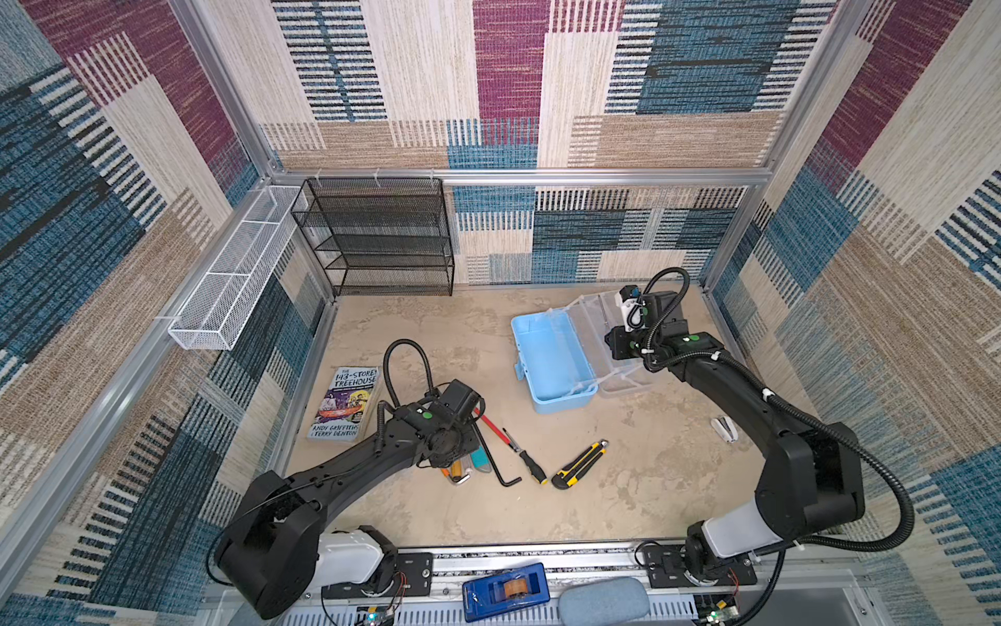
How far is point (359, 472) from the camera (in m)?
0.492
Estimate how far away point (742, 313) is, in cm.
111.6
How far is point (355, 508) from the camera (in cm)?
83.7
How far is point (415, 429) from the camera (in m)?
0.584
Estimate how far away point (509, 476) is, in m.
0.868
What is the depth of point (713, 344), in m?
0.624
